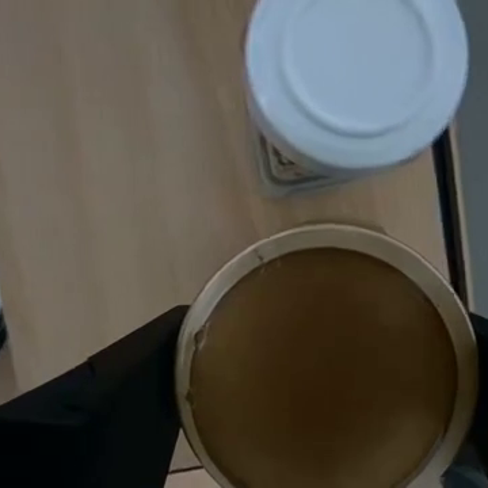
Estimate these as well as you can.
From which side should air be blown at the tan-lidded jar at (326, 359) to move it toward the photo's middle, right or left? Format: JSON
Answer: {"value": "right"}
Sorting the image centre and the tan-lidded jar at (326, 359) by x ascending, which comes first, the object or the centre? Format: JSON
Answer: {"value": "the centre"}
